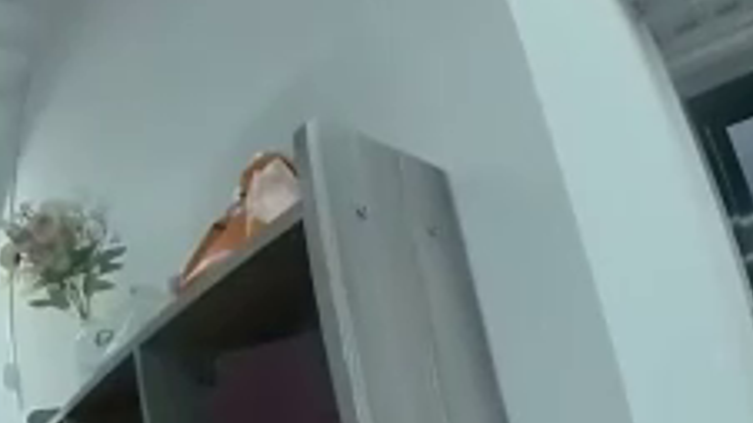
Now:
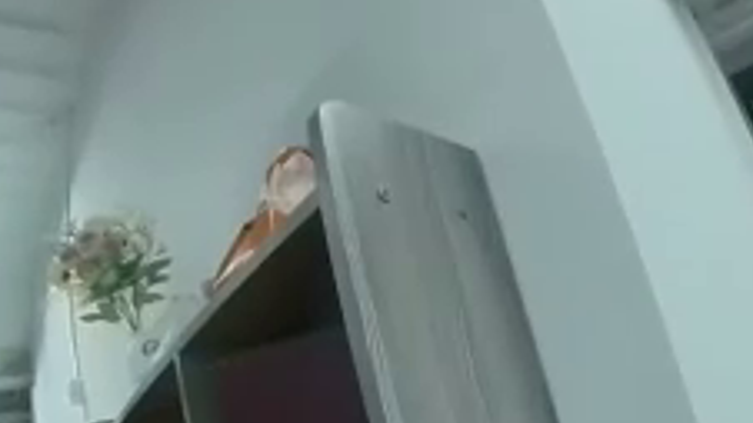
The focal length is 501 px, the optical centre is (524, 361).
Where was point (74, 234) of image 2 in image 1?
[28, 216]
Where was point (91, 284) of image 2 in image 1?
[43, 269]
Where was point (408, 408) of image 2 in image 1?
[379, 415]
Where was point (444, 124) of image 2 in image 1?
[417, 143]
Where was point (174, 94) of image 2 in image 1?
[138, 79]
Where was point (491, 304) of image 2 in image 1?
[454, 320]
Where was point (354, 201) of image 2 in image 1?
[336, 216]
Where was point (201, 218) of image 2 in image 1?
[158, 212]
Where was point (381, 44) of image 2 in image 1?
[358, 56]
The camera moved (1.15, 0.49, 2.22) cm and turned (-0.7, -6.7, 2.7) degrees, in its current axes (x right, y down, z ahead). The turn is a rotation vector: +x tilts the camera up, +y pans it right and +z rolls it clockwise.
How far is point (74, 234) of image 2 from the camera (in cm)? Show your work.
Same point in image 1: (28, 216)
Lens distortion: too large to triangulate
Depth ~ 54.5 cm
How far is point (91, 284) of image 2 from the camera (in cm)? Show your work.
Same point in image 1: (43, 269)
Lens distortion: too large to triangulate
Depth ~ 57.8 cm
